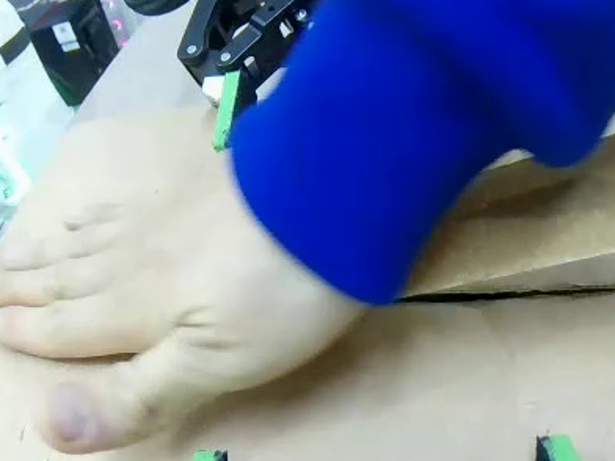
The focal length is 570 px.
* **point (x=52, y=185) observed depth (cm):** 28
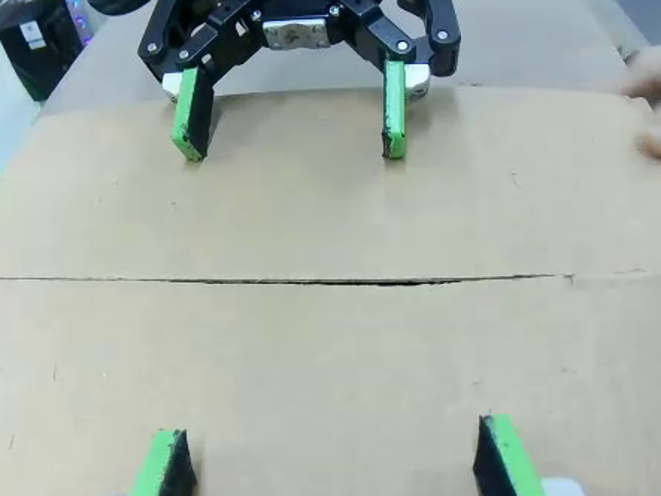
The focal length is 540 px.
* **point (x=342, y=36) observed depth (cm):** 26
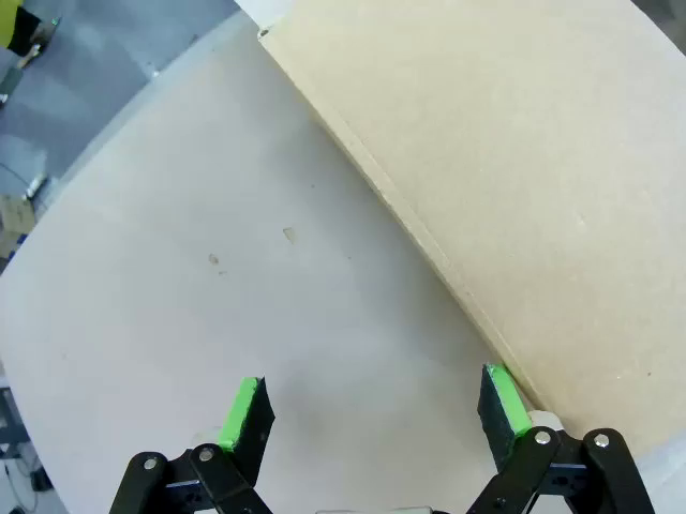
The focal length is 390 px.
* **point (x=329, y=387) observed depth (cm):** 24
